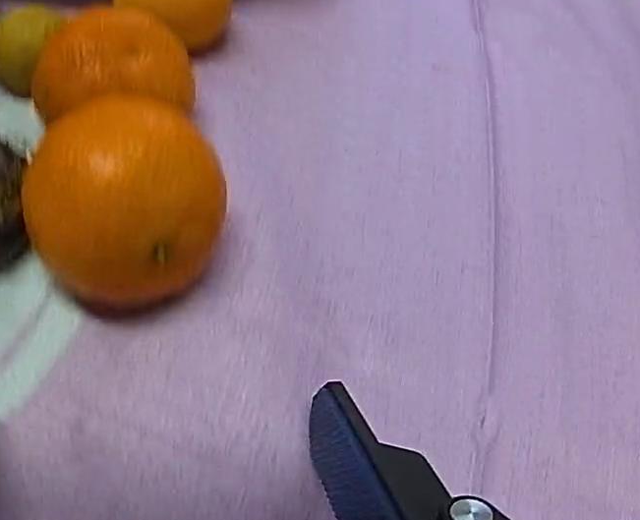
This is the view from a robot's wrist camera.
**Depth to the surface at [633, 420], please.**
16.0 cm.

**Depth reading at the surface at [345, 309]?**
15.4 cm.

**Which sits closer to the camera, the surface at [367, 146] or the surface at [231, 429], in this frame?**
The surface at [231, 429].

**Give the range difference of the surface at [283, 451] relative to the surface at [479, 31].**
-12.0 cm.

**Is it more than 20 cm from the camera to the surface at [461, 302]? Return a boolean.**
False

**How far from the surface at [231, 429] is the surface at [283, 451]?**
1.3 cm.

